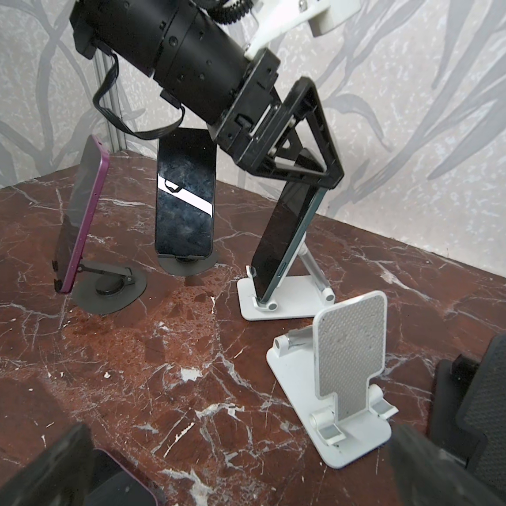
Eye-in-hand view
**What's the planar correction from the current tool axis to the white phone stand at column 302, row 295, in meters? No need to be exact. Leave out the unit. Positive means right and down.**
(0.08, 0.10)

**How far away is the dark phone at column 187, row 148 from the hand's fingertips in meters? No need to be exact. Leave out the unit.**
0.33

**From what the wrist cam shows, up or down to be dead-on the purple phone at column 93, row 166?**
up

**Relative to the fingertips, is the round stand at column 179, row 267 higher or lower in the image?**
higher

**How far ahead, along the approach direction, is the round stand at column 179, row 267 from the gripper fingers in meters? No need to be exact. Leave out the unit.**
0.30

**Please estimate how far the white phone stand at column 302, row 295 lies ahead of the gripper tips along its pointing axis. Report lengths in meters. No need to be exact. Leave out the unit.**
0.25

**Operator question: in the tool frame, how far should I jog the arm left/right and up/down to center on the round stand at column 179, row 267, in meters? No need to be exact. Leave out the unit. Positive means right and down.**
(-0.08, 0.10)

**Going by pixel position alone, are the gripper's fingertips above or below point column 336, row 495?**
above

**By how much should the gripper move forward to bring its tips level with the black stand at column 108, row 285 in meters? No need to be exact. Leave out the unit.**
0.25

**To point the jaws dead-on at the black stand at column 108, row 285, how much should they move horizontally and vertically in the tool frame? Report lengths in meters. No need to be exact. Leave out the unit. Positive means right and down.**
(-0.16, 0.10)

